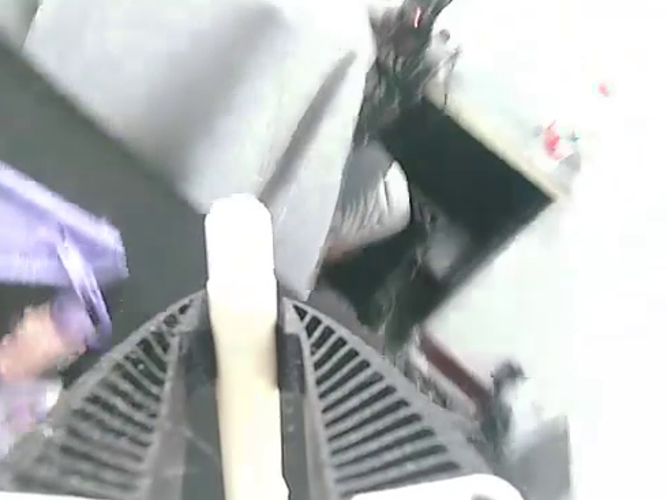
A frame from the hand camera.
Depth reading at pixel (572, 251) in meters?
Roughly 1.48 meters
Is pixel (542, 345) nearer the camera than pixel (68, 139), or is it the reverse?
Pixel (68, 139)
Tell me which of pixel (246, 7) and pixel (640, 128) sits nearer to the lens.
Pixel (246, 7)
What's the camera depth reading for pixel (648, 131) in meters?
Roughly 1.37 meters
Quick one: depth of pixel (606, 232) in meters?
Roughly 1.42 meters
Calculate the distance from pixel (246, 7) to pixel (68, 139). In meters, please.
Roughly 0.18 meters
